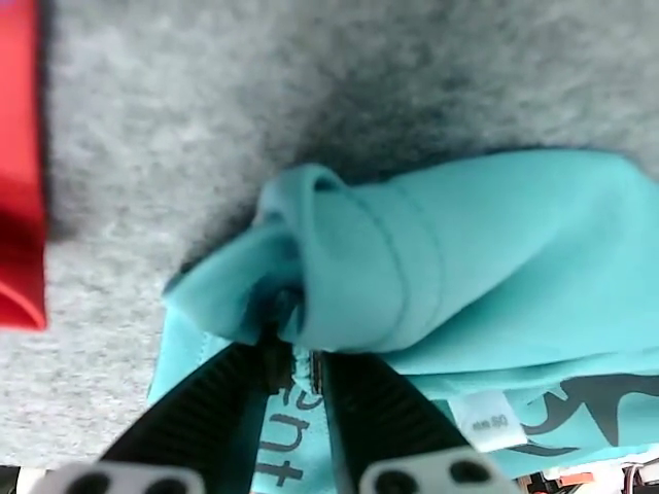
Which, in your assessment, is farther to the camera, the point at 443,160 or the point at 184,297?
the point at 184,297

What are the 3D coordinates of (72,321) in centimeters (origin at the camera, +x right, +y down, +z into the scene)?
(-6.1, 2.0, 11.7)

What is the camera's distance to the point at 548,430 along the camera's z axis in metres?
0.153

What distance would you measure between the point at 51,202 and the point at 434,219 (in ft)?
0.212

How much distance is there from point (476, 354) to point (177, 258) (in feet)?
0.222

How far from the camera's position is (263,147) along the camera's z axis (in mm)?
74

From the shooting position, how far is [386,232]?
7.6 centimetres

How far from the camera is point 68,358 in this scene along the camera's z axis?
5.33 inches

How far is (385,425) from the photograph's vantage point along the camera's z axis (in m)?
0.085

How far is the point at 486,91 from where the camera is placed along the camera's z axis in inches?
2.70

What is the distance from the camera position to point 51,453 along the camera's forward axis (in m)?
0.225

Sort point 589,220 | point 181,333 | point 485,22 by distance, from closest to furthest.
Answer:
point 485,22, point 589,220, point 181,333

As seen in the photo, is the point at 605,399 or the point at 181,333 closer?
the point at 181,333

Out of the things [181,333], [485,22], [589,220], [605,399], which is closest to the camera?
[485,22]

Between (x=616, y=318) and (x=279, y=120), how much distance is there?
0.260 ft

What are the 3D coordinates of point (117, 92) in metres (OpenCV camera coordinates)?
(-0.027, -0.020, 0.064)

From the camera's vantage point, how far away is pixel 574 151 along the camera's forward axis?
78 mm

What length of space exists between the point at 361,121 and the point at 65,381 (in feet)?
0.434

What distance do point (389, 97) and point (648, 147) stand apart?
0.159 ft

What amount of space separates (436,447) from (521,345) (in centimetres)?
3.5

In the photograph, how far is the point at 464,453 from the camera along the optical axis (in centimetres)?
7.6

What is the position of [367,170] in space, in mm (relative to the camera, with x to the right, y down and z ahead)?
(8, -12, 79)

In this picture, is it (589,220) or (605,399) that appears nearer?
(589,220)
